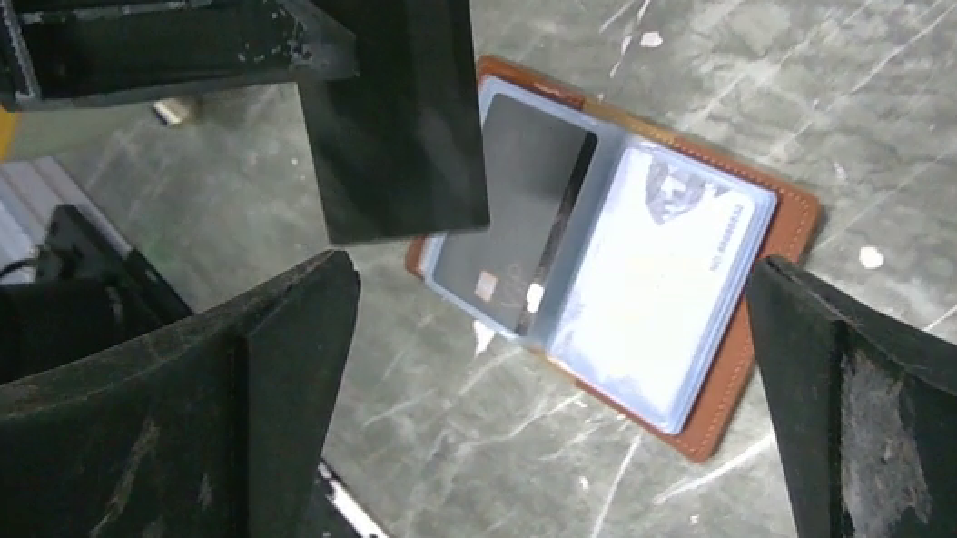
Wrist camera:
Question: Quick one: lateral offset from the jaws to the dark credit card @ column 540, row 153?
Answer: left by 0.013m

Question: How far is the brown card holder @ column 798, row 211 beyond where the jaws currently end, along the gripper axis?
Answer: 0.062m

Question: For alignment with the brown card holder, is a rightward move of the end effector required?
Answer: yep

Question: How far away along the pointing direction is the dark credit card @ column 540, row 153 from the gripper fingertips?
Answer: 0.105m

